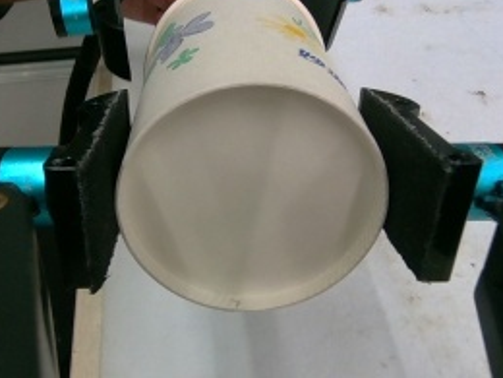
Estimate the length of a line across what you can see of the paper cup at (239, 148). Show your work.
True size ≈ 5.0 cm
Opposite edges: (118, 209), (347, 95)
Size in the image = √((347 - 118)² + (209 - 95)²) = 256 px
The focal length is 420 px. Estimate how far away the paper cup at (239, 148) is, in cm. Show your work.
Depth = focal length · true size / size in the image = 420 · 5.0 / 256 = 8.2 cm
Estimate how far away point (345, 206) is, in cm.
8.3
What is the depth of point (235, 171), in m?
0.080
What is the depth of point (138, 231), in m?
0.087
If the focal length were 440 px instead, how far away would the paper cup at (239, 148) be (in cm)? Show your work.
Depth = focal length · true size / size in the image = 440 · 5.0 / 256 = 8.6 cm
